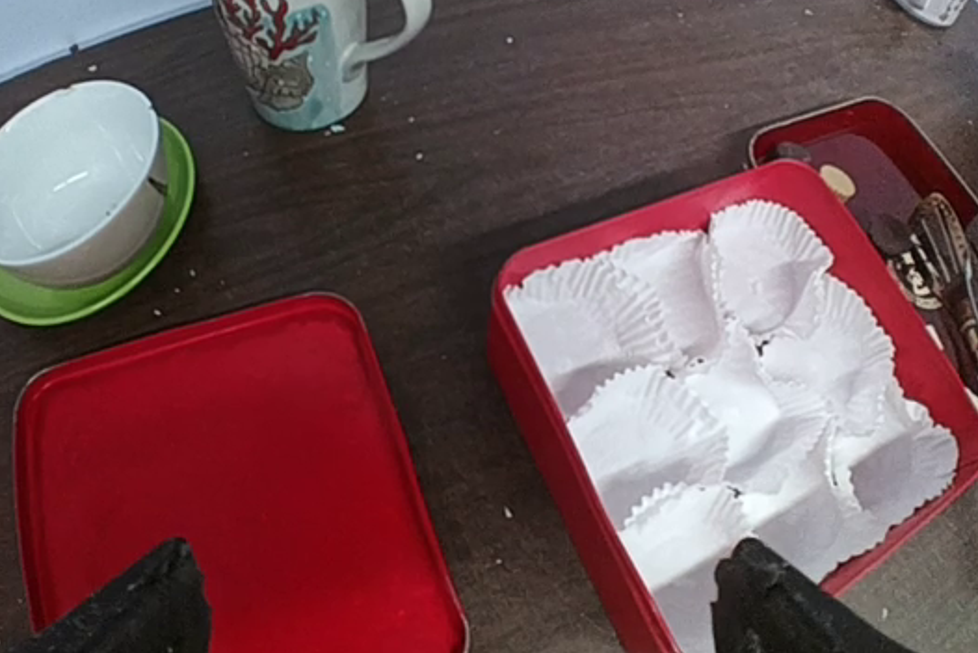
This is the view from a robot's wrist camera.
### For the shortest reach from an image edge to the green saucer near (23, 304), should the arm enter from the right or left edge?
left

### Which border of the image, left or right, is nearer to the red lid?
left

